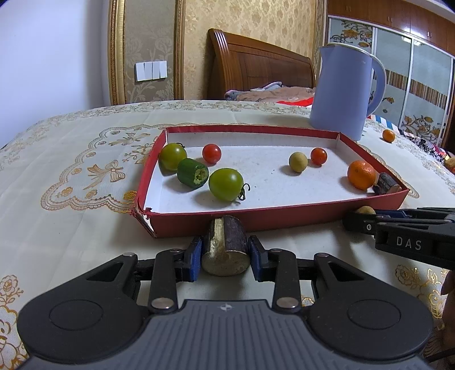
Please state how far the yellowish round fruit seen at (297, 159) has to travel left/right, up/down and forward/back, in directions relative to the camera, to get to the red cherry tomato seen at (210, 152). (in cm)
Answer: 11.4 centimetres to the left / 1.0 centimetres up / 0.7 centimetres forward
Which way across the photo must the green tomato seen at (173, 153) be dragged so that it reaches the yellowish round fruit seen at (297, 159)? Answer right or left.
Answer: Right
Taking the red cherry tomato seen at (210, 152) as the fixed target, in which direction, right or left, must the red-rimmed tray seen at (281, 199) travel within the frame?
Answer: Left
Does the yellowish round fruit seen at (297, 159) measure under 1.1 centimetres across?
Answer: No
